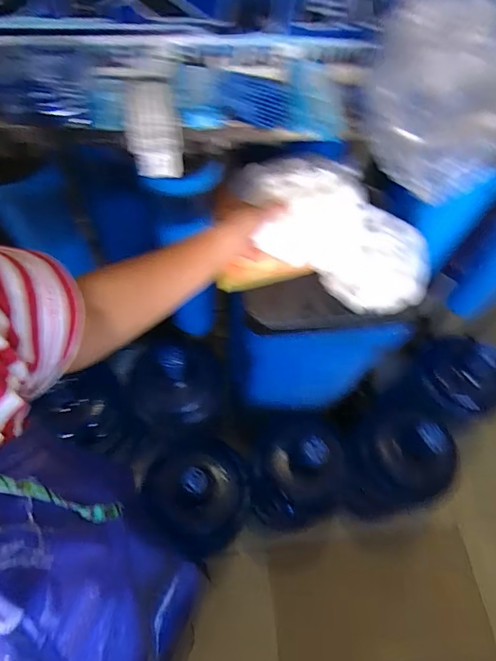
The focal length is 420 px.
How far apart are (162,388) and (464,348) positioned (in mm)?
805

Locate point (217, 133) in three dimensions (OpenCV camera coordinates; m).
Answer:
(-0.041, -0.263, 0.563)

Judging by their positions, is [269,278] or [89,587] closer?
[89,587]

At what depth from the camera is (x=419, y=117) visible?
0.528m

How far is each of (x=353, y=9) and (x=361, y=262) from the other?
1.111 feet

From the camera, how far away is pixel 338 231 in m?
0.647

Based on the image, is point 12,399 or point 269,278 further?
point 269,278

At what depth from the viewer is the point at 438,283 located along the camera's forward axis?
3.550ft

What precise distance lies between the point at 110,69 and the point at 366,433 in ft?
2.855

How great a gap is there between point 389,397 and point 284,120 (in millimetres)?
888

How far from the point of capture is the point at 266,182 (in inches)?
24.88

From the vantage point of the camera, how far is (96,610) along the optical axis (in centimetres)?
25.8

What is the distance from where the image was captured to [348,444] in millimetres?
1017

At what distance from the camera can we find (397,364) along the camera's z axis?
1.240 meters

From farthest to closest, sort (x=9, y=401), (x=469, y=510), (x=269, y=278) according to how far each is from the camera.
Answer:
(x=469, y=510) > (x=269, y=278) > (x=9, y=401)

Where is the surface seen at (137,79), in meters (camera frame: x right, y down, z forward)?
(-0.148, -0.337, 0.569)

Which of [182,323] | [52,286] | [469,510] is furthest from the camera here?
[469,510]

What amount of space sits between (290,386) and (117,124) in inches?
27.67

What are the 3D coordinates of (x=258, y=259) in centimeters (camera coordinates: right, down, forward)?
(1.7, -11.2, 66.7)

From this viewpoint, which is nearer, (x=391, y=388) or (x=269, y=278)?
(x=269, y=278)

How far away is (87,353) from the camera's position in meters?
0.443

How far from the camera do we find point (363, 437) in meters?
1.005

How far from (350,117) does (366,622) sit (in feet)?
4.121
